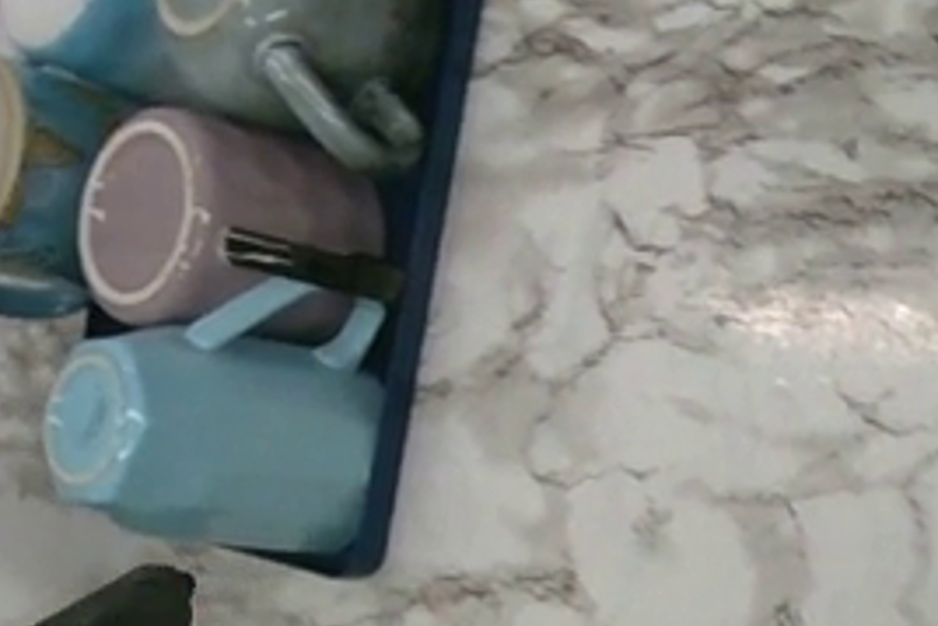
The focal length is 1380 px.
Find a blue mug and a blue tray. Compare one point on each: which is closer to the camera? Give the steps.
Blue mug: at (208, 435), depth ≈ 47.6 cm
Blue tray: at (418, 194), depth ≈ 54.2 cm
Depths: 47.6 < 54.2
Closer to the camera: blue mug
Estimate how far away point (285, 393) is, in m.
0.503
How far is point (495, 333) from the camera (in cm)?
51.9
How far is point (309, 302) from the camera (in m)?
0.518
